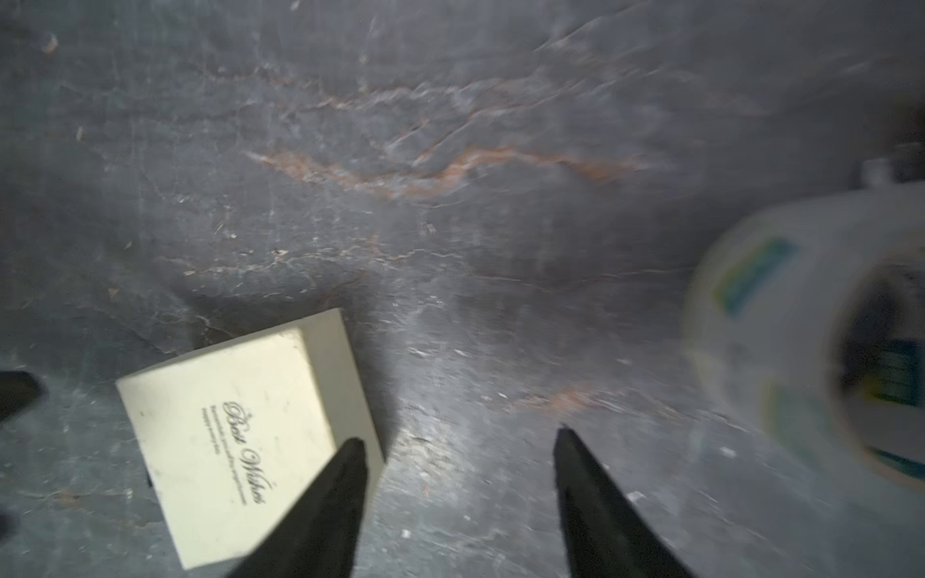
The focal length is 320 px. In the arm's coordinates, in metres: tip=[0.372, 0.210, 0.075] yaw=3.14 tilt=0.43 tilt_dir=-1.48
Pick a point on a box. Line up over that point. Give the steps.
Box: at (245, 441)
Going straight down, the gripper lands at: (462, 386)
Error right in the picture ≈ -0.084 m
Error up in the picture ≈ -0.010 m
Picture right, in the arm's axes = (cos(yaw), sin(yaw)) = (cos(3.14), sin(3.14)) = (-1.000, 0.002)
Picture up, in the arm's axes = (-sin(yaw), cos(yaw)) = (-0.002, -1.000)
Move = error right · picture right + error up · picture up = -0.084 · (-1.000, 0.002) + (-0.010) · (-0.002, -1.000) = (0.084, 0.010) m
New position = tip + move = (0.372, 0.210) + (0.084, 0.010) = (0.456, 0.220) m
Length of the move = √(0.084² + 0.010²) = 0.085 m
Lined up before moving (within 0.02 m)? 0.085 ≥ 0.02, so no
